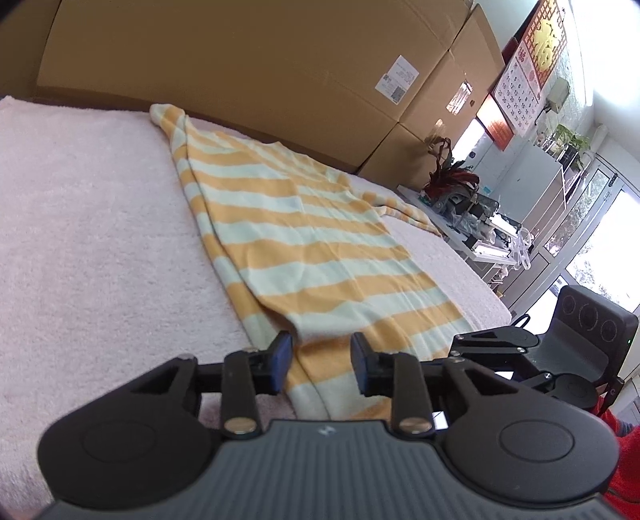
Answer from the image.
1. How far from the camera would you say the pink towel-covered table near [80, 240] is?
about 14.1 centimeters
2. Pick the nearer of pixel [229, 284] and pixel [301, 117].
pixel [229, 284]
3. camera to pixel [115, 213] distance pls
about 17.7 centimeters
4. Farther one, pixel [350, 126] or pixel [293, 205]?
pixel [350, 126]
